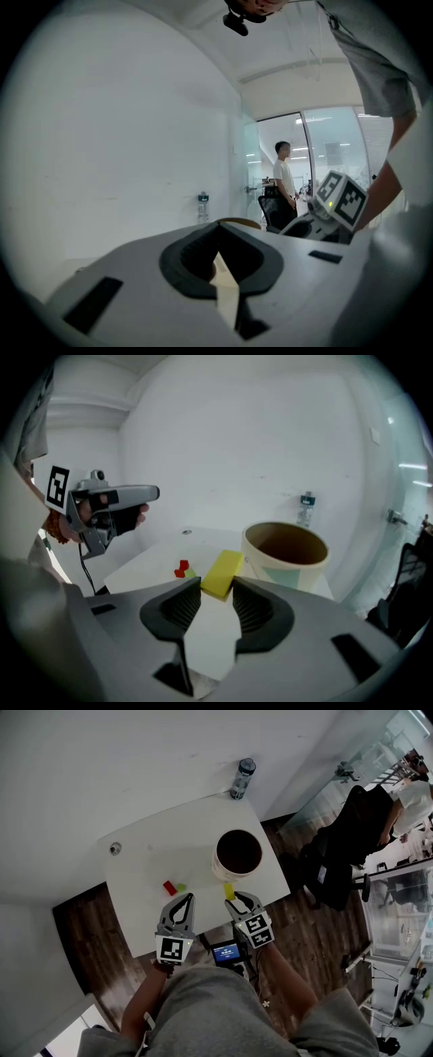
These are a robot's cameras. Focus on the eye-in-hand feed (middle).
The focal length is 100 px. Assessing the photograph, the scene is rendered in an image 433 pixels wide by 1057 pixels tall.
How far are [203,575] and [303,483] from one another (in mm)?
599

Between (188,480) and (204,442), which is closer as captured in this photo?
(204,442)

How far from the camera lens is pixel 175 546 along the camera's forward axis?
0.519 m

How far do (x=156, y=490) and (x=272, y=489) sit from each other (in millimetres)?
503

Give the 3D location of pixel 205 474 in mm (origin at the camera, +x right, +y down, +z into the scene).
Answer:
(-69, -307, 562)

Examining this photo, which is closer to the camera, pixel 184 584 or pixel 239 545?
pixel 184 584

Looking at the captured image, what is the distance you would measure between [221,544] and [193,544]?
149mm

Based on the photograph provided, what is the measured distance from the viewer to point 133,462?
0.769m

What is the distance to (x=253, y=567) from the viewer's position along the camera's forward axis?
16.0cm

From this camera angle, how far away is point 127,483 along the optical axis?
3.058 ft

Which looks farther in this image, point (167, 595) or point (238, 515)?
point (238, 515)

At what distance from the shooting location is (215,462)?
0.516 meters

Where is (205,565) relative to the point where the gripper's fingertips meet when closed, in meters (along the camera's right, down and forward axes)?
(-0.035, 0.099, 0.271)

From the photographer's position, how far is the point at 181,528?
730 millimetres

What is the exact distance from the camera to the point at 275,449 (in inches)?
14.93

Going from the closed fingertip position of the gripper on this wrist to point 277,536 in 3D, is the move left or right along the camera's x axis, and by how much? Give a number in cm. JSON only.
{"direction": "right", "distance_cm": 17.8}

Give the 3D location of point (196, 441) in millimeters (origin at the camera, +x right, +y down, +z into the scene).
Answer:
(-122, -508, 500)

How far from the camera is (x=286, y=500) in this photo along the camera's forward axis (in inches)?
17.60

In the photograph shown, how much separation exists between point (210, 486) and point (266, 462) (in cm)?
33.4

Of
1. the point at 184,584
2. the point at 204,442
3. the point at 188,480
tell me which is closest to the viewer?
the point at 184,584

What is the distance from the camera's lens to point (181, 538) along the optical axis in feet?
1.965

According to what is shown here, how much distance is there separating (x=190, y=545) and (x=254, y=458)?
0.550 metres

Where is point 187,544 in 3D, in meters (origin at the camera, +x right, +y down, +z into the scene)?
(-0.158, 0.092, 0.537)

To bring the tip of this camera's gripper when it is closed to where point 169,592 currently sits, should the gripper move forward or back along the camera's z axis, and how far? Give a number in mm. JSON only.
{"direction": "back", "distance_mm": 41}

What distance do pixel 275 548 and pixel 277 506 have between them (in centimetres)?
29.8

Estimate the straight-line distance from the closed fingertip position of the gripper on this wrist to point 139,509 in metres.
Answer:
0.164

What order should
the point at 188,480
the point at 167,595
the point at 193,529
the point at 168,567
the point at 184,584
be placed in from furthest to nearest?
the point at 193,529 → the point at 188,480 → the point at 168,567 → the point at 184,584 → the point at 167,595
